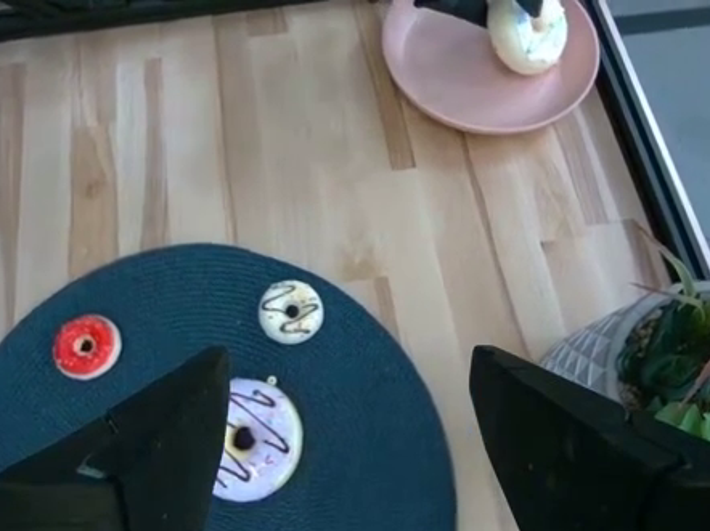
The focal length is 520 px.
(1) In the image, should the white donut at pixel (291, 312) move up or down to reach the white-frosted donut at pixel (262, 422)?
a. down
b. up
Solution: a
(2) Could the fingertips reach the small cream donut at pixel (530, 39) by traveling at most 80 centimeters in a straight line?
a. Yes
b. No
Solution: a
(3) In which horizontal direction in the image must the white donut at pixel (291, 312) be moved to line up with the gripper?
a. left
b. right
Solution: b
